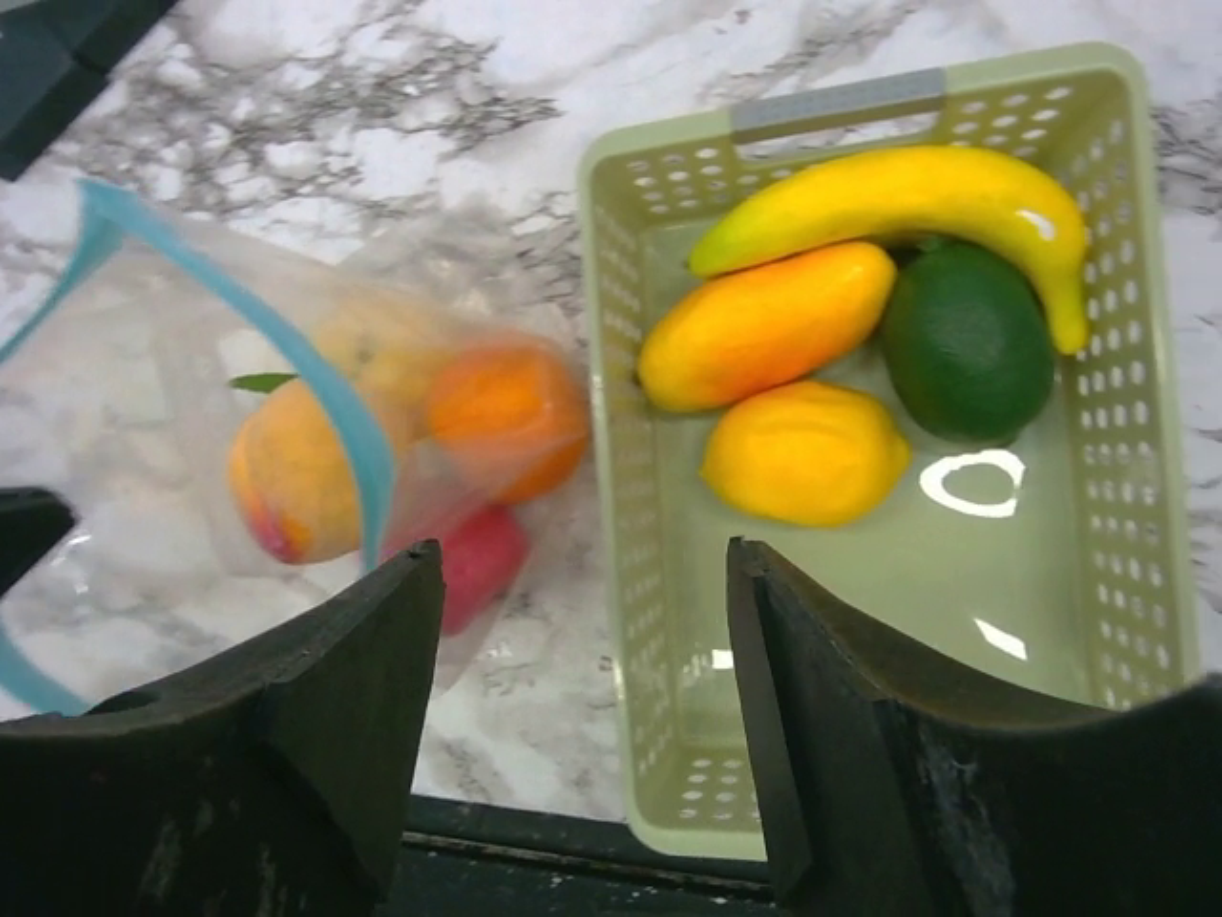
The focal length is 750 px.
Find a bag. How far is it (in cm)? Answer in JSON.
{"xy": [287, 440], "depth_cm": 29.5}
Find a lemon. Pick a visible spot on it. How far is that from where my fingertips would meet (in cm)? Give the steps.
Where the fingertips would meet: pixel (587, 562), depth ≈ 14.9 cm
Lemon: pixel (806, 453), depth ≈ 30.6 cm
Forward = object depth - fingertip depth = 30.6 - 14.9 = 15.7 cm
Right of the fingertips ≈ 8.3 cm
Down from the fingertips ≈ -2.4 cm
Distance = sqrt(forward^2 + right^2 + down^2) = sqrt(15.7^2 + 8.3^2 + (-2.4)^2) = 17.9 cm
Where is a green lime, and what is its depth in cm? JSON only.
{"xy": [965, 341], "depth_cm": 28.7}
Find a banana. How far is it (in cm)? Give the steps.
Location: (898, 191)
Edges: (754, 194), (1081, 263)
Apparent size = sqrt((1081 - 754)^2 + (263 - 194)^2) = 334 px
Real size ≈ 12.8 cm
Distance = focal length * real size / apparent size = 750 * 12.8 / 334 = 28.7 cm
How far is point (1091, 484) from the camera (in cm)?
31.9
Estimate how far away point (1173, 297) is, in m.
0.330
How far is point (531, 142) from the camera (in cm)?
40.1
